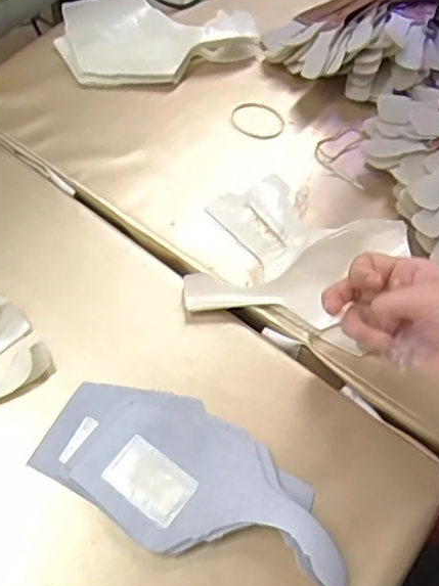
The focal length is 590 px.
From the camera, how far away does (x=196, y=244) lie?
479 mm

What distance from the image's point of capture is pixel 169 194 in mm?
497

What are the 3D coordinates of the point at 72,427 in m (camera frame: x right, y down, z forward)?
(-0.103, 0.094, 0.404)

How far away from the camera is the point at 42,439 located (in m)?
0.401

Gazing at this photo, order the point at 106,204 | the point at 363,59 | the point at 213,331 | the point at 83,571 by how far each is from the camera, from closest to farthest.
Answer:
the point at 83,571, the point at 213,331, the point at 106,204, the point at 363,59

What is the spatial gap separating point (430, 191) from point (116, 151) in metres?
0.268

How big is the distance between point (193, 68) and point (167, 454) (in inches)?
14.87

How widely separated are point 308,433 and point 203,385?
0.083 meters

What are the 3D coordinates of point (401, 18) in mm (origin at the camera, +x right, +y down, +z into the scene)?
(173, -260, 568)

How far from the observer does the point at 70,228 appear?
18.99 inches

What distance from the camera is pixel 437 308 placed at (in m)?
0.354

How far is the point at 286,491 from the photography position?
380mm

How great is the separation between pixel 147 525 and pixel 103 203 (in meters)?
0.264

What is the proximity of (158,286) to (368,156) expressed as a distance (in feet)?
0.702

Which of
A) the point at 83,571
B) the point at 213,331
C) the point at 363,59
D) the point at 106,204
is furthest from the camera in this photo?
the point at 363,59

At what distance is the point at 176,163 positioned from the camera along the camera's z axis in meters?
0.515

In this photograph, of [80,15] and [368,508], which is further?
[80,15]

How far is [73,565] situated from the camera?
0.363m

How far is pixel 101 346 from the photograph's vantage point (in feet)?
1.426

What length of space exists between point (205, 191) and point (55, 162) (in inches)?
5.24

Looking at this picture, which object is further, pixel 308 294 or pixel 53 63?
pixel 53 63

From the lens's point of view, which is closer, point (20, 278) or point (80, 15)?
point (20, 278)

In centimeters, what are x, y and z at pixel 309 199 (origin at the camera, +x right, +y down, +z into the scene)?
(7.8, -8.0, 51.0)
